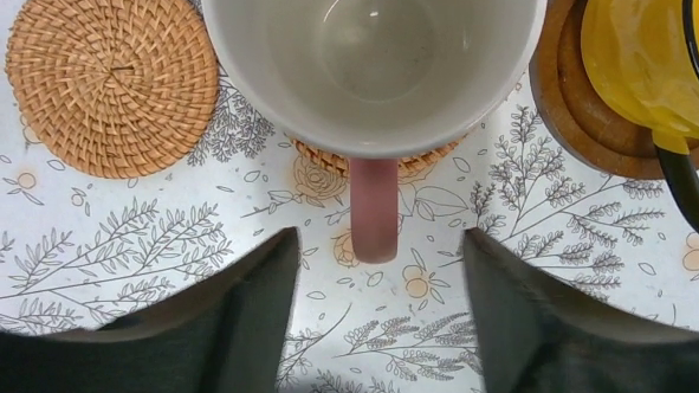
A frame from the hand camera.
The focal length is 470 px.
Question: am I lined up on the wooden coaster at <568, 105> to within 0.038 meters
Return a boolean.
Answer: false

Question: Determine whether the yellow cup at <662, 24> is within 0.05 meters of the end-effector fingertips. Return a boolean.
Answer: false

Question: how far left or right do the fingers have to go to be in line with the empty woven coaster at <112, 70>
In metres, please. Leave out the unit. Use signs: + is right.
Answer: -0.125

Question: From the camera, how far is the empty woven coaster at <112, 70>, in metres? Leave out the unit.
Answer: 0.214

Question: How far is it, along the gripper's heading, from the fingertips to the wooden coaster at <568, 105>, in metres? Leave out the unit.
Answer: 0.078

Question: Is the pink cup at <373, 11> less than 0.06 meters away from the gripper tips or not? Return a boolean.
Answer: false

